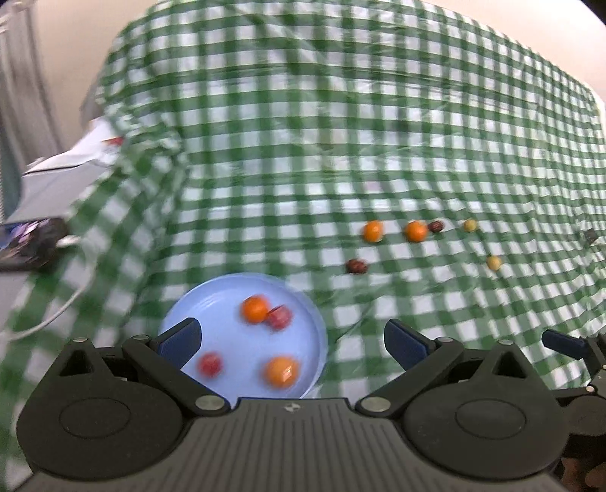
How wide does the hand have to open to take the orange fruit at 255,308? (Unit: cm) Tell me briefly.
Just about 4 centimeters.
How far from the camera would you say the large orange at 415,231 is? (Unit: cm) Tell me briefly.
Roughly 46 centimeters from the viewpoint.
